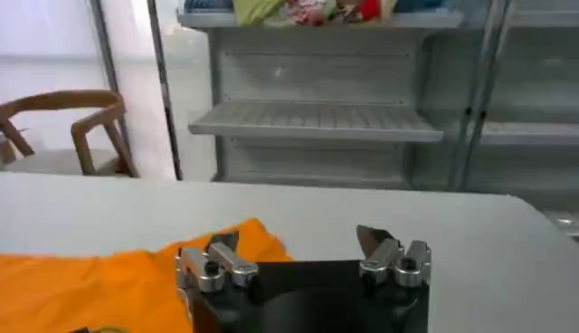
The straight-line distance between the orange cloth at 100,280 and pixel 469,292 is 15.4 in.
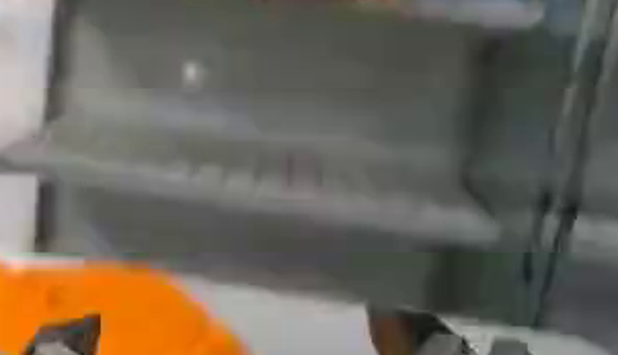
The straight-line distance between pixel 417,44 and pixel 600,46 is 19.9 in.
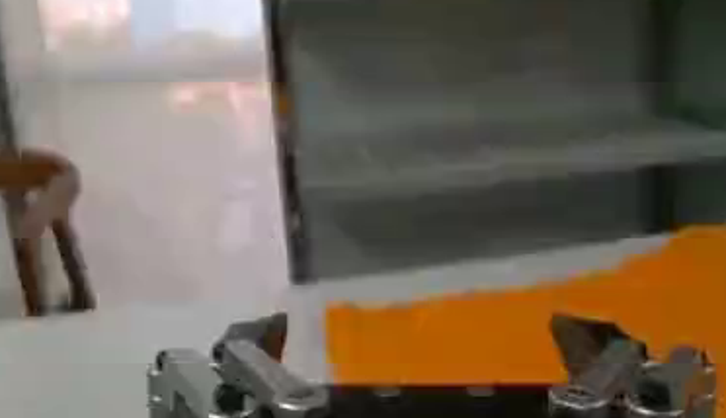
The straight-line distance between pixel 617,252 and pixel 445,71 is 37.4 in.
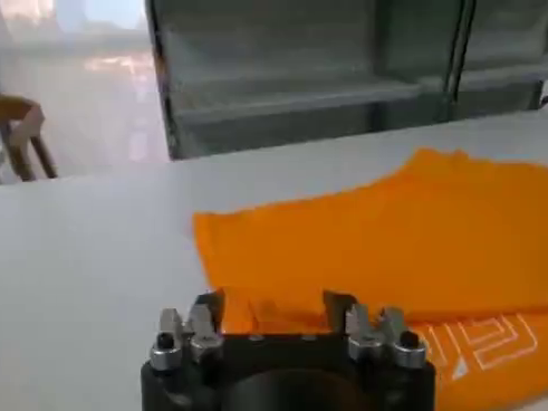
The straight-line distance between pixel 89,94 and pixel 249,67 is 28.1 in.
